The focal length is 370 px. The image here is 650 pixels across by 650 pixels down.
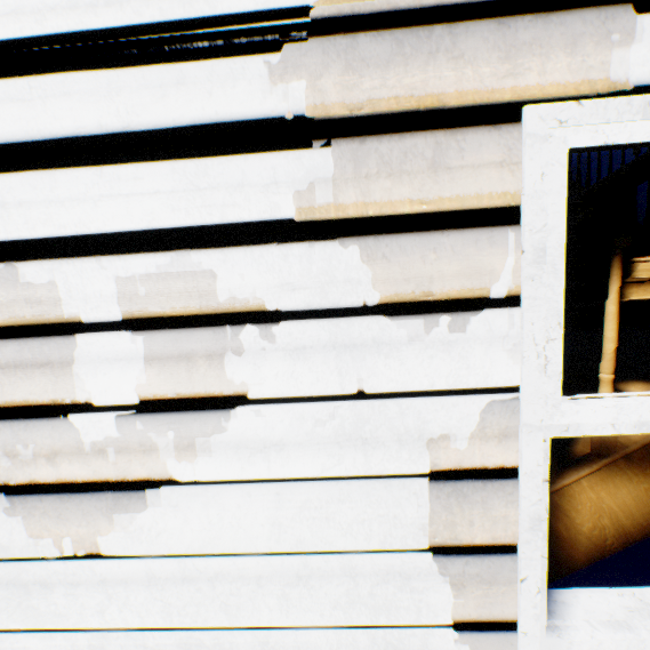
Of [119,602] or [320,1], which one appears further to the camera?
[119,602]

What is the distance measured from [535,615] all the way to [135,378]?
4.30ft

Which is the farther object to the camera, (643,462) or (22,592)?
(643,462)

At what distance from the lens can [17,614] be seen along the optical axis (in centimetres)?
109

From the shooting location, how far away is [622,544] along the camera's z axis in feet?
4.11

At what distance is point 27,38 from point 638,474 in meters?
2.16

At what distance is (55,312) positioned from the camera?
0.98 metres

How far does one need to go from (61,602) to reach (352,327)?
1.23 m

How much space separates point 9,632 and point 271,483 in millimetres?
986

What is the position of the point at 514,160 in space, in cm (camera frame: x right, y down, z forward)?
(46, -40, 92)

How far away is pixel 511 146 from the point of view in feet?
3.00

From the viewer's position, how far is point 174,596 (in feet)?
3.52

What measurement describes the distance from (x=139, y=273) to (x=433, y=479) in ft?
3.20

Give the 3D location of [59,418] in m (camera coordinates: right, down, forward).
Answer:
(-0.76, 0.27, 1.02)

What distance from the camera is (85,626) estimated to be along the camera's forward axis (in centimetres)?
109

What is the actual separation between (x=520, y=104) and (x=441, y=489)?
1.00 meters

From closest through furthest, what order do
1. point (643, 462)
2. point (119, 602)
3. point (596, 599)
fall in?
point (119, 602), point (643, 462), point (596, 599)

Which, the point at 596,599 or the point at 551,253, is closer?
the point at 551,253

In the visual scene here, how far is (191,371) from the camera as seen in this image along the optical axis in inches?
39.1

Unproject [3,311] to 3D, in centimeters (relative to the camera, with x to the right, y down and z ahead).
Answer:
(-89, -4, 98)

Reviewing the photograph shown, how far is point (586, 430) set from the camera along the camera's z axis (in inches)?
40.6

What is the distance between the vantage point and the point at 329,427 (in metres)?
1.00

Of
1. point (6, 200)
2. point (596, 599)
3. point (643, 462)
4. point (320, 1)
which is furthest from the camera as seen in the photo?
point (596, 599)
